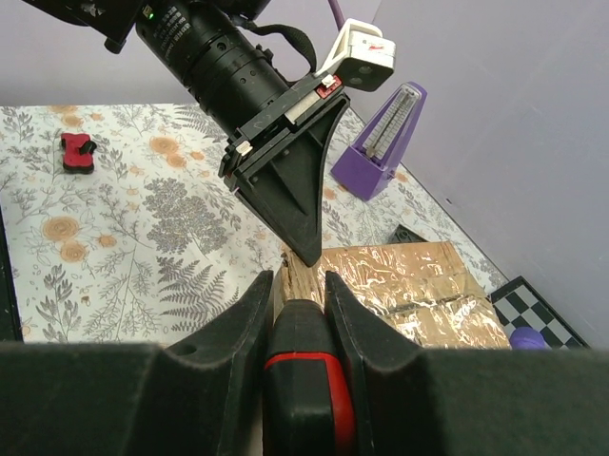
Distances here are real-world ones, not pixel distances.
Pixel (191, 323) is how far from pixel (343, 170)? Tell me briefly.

roughly 39.0cm

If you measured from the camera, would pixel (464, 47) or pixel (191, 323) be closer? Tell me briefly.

Closer: pixel (191, 323)

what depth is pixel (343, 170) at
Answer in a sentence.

It's roughly 68.5cm from the lens.

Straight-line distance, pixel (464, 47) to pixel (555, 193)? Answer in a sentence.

That's roughly 31.4cm.

